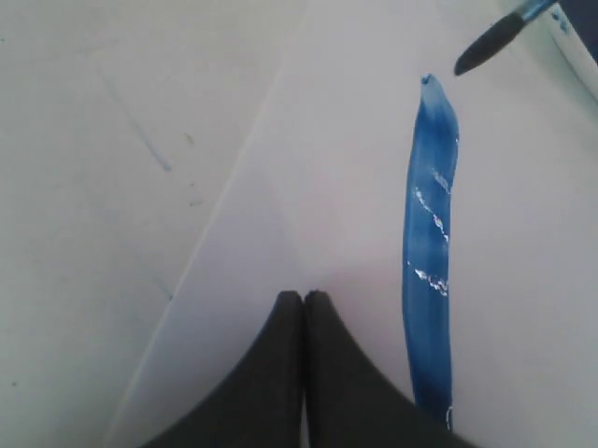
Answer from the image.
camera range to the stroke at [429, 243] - 0.158m
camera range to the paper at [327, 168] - 0.151m
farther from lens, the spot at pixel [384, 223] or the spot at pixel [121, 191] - the spot at pixel [384, 223]
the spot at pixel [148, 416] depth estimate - 0.103m
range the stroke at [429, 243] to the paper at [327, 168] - 0.044m
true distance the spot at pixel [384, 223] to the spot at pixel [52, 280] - 0.097m
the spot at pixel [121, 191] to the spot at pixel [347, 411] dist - 0.080m
